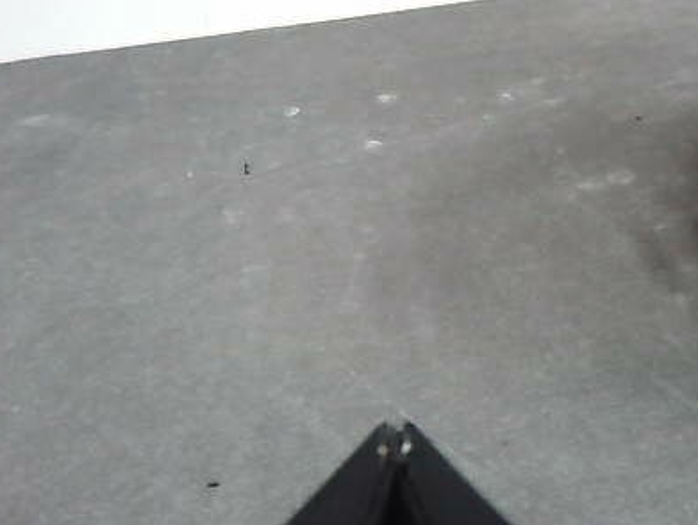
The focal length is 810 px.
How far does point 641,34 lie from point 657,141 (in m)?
0.183

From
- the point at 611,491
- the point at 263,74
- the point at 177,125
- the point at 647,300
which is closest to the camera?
the point at 611,491

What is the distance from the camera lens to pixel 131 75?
2.169 ft

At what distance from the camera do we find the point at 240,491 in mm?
269

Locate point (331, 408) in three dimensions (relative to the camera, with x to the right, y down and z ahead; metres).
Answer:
(-0.007, 0.054, 0.297)

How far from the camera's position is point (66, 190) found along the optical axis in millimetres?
490

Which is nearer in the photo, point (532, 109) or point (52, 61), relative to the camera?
point (532, 109)

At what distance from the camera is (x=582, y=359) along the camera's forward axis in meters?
0.300

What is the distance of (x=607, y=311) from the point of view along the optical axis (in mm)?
324

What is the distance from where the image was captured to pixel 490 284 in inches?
13.77

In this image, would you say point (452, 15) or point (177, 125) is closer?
point (177, 125)

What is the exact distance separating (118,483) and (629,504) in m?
0.168

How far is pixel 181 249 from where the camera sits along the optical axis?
16.25 inches

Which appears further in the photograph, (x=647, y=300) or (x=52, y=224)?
(x=52, y=224)

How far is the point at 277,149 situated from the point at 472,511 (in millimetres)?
423

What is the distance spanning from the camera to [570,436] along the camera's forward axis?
0.269 m

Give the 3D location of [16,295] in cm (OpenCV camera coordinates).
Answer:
(-15.6, 1.6, 39.4)

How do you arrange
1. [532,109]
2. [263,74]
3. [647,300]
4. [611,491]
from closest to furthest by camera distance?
1. [611,491]
2. [647,300]
3. [532,109]
4. [263,74]

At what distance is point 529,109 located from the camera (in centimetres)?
50.6

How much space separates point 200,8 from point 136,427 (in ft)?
1.652

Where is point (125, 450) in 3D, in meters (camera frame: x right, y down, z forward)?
(-0.079, 0.067, 0.293)

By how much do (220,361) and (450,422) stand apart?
10.1cm

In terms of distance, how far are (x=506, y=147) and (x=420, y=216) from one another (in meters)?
0.090
